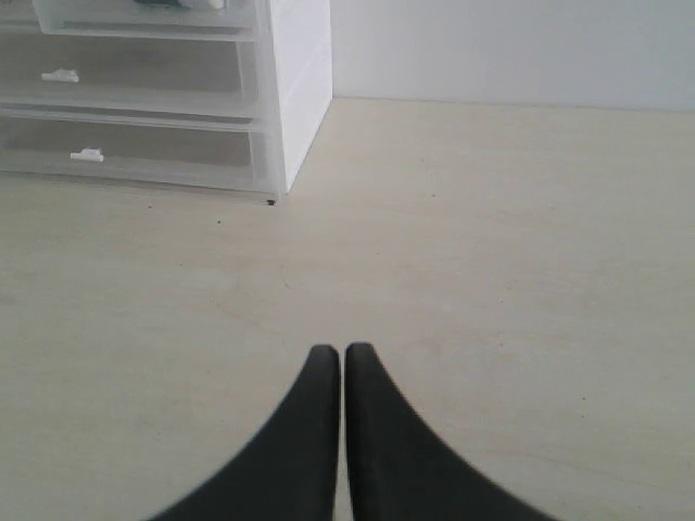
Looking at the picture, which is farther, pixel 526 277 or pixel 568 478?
pixel 526 277

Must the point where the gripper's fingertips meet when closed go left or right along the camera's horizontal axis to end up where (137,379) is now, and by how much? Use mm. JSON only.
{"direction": "left", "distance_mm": 127}

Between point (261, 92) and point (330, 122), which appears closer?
point (261, 92)

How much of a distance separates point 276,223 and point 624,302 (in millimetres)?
274

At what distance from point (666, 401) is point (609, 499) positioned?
0.08 meters

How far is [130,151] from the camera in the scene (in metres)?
0.50

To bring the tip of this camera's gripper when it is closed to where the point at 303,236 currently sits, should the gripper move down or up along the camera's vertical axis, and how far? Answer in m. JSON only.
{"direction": "up", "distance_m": 0.034}

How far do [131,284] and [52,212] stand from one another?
0.14 meters

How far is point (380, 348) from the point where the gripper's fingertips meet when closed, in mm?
229

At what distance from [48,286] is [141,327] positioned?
3.68 inches

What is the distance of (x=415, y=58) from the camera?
0.63m

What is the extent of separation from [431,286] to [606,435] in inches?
5.72

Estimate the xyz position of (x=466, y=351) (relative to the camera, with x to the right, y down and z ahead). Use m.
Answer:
(0.077, 0.072, 0.343)

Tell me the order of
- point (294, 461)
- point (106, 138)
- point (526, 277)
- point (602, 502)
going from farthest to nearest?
point (106, 138) → point (526, 277) → point (602, 502) → point (294, 461)

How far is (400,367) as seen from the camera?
333mm

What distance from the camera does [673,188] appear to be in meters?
0.49

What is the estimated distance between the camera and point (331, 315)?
1.216 feet

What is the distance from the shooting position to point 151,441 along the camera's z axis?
0.30m

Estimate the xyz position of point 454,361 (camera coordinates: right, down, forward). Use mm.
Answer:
(68, 78, 336)

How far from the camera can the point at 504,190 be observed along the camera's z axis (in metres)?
0.50

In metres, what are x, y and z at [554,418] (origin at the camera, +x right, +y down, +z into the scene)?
(0.117, 0.101, 0.303)

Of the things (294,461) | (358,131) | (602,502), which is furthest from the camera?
(358,131)

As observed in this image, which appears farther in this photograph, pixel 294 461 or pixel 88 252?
pixel 88 252

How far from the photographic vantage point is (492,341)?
349mm

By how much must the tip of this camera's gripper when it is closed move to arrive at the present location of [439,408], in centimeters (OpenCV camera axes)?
(5.4, 6.6, 18.9)

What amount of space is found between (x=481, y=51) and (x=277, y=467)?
617 mm

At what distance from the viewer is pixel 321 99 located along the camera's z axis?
60.8cm
